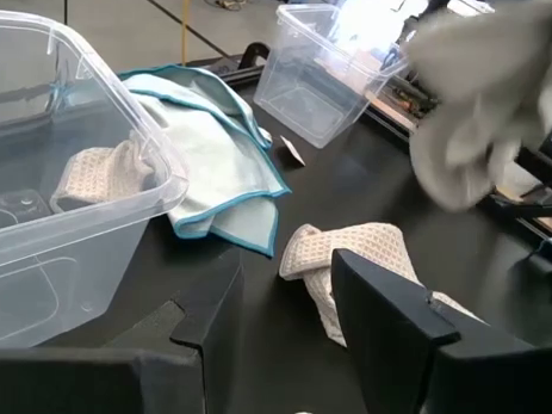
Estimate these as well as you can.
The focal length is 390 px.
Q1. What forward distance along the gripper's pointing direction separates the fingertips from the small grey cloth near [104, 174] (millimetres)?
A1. 170

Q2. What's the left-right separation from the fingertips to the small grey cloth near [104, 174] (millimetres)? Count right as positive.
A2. -115

